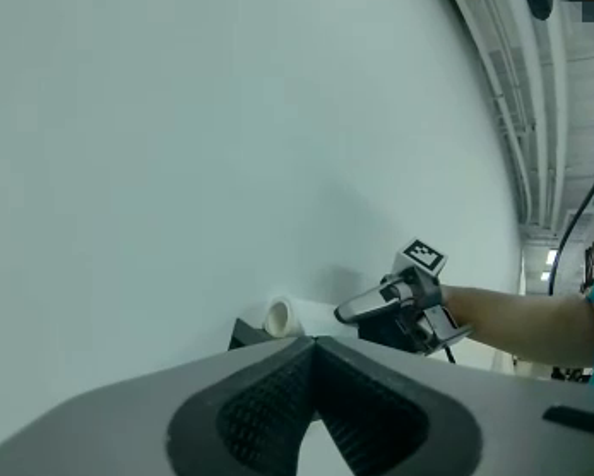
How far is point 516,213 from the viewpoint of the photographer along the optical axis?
2569mm

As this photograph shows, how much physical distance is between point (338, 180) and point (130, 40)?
12.36 inches

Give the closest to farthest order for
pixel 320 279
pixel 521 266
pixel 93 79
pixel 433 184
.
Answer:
pixel 93 79
pixel 320 279
pixel 433 184
pixel 521 266

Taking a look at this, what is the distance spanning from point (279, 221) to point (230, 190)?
0.075 meters

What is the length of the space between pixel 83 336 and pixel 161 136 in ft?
0.632

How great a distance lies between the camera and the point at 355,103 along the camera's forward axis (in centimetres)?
40.0

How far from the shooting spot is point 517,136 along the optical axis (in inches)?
61.01

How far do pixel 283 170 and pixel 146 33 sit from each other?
21.4 cm

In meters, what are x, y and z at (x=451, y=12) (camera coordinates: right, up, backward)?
(0.756, 1.104, -0.872)

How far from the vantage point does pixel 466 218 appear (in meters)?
0.890

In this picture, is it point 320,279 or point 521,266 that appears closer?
point 320,279

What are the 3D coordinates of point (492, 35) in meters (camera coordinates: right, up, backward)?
(1.034, 1.062, -0.911)

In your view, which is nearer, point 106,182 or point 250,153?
point 106,182

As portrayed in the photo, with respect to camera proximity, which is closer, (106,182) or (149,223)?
(106,182)

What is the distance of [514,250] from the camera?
2.530 metres

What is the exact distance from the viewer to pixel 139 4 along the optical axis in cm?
17.6

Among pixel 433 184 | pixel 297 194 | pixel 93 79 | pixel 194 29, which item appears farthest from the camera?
pixel 433 184

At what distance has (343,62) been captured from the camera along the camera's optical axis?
0.374 metres

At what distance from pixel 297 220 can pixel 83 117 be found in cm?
25.6

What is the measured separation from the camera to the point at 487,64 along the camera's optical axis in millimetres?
986

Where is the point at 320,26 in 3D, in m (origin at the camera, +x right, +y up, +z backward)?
(0.035, 0.339, -0.336)

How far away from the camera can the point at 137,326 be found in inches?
8.53

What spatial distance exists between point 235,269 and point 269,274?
4.7 centimetres
